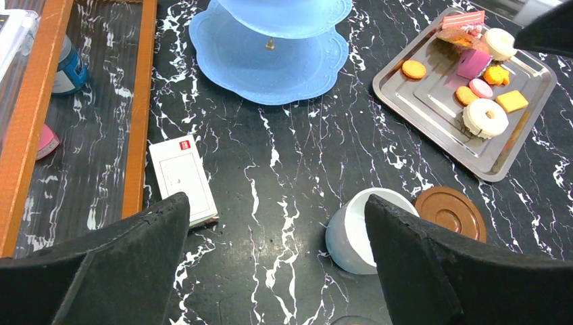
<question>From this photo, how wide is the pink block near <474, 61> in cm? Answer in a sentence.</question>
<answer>I'd estimate 5 centimeters.</answer>
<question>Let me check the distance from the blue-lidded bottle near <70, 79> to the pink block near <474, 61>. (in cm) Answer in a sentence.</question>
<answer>I'd say 64 centimeters.</answer>
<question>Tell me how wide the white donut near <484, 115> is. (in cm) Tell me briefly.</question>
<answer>Something like 7 centimeters.</answer>
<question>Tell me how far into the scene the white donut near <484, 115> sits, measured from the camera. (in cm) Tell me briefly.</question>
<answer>47 centimeters from the camera.</answer>
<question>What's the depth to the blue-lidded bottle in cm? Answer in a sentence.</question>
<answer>It's 37 centimeters away.</answer>
